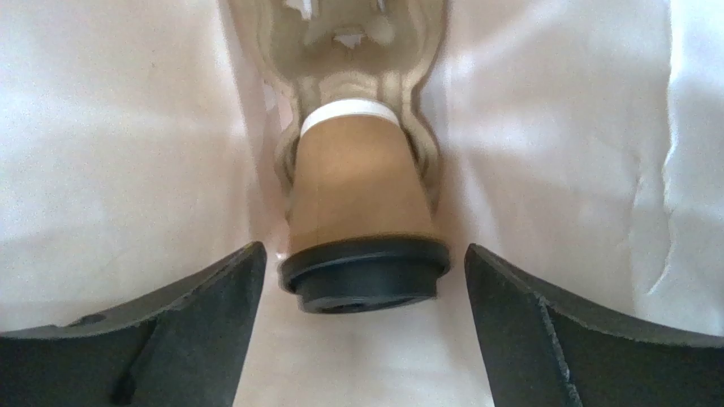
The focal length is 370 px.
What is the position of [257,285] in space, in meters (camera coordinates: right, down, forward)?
(-0.041, 0.029, 0.138)

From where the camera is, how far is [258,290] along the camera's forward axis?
140mm

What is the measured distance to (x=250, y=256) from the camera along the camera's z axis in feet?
0.425

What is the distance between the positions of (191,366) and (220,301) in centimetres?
2.0

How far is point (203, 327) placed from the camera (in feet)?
0.306

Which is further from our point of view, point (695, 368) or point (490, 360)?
point (490, 360)

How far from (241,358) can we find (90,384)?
0.069 m

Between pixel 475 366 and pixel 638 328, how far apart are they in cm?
14.3

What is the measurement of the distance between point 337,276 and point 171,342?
53 mm

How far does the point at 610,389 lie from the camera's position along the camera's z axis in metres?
0.062

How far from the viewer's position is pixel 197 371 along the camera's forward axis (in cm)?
9.0

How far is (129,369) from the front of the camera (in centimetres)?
6.5

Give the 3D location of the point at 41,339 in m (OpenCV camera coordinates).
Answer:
(-0.042, 0.017, 0.047)

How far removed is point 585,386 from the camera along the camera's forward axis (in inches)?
2.67

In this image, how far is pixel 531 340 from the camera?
9.0cm

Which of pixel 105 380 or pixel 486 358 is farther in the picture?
pixel 486 358

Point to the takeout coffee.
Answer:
(361, 212)

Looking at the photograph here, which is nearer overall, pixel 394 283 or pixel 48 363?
pixel 48 363

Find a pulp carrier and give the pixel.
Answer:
(357, 51)
